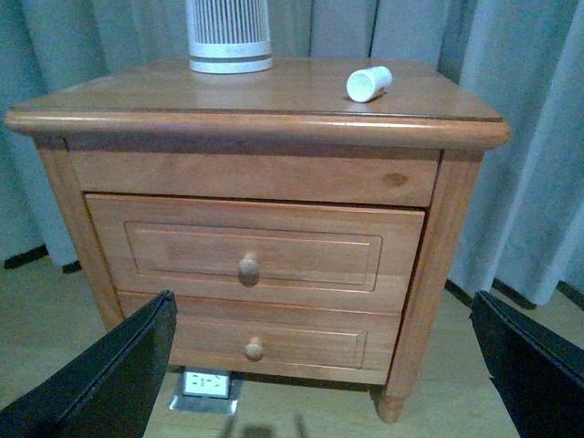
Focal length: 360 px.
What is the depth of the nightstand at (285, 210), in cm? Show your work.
Real size: about 45.9 cm
Edges: (35, 142), (453, 256)
Apparent size = sqrt((453 - 35)^2 + (256 - 142)^2) = 433 px
Distance from the camera = focal length * real size / apparent size = 360 * 45.9 / 433 = 38.2 cm
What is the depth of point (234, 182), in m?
0.374
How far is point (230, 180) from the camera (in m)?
0.373
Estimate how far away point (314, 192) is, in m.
0.371
